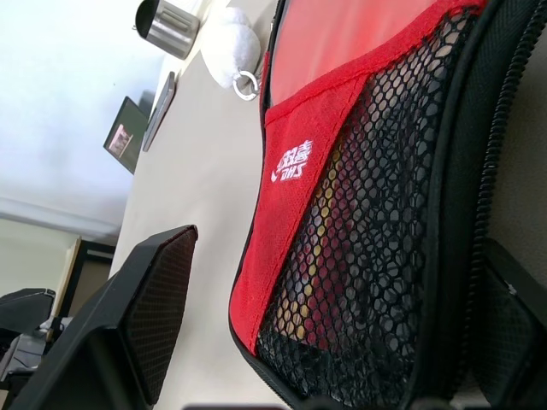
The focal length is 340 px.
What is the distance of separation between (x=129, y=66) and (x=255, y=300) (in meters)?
0.79

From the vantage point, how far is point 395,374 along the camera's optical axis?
2.90 inches

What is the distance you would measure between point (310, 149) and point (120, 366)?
9.9 centimetres

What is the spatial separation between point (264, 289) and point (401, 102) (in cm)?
8.4

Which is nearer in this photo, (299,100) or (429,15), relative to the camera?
(429,15)

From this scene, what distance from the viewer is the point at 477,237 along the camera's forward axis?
0.243 ft

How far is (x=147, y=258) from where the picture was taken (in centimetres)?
7.3

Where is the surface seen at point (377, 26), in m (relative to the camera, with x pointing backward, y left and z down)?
(-0.123, -0.039, -0.066)

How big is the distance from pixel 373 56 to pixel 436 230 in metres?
0.07

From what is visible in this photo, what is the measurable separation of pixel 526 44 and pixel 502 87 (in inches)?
0.40

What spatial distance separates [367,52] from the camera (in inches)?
4.80

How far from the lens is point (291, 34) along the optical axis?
187 mm

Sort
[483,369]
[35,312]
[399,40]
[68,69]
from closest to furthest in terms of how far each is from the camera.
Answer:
[483,369]
[399,40]
[35,312]
[68,69]

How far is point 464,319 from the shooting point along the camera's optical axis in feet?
0.24

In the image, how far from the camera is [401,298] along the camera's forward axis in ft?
0.25

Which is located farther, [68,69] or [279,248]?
[68,69]

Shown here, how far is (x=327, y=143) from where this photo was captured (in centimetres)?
12.5

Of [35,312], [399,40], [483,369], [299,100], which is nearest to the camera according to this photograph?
[483,369]

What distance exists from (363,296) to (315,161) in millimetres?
58

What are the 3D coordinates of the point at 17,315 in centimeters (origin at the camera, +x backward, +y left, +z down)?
(-21.1, 16.1, 7.0)

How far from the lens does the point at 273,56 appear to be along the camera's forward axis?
0.653 ft

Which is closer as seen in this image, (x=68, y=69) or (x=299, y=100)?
(x=299, y=100)

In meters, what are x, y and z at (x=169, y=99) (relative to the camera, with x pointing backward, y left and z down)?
(-0.567, 0.171, -0.178)
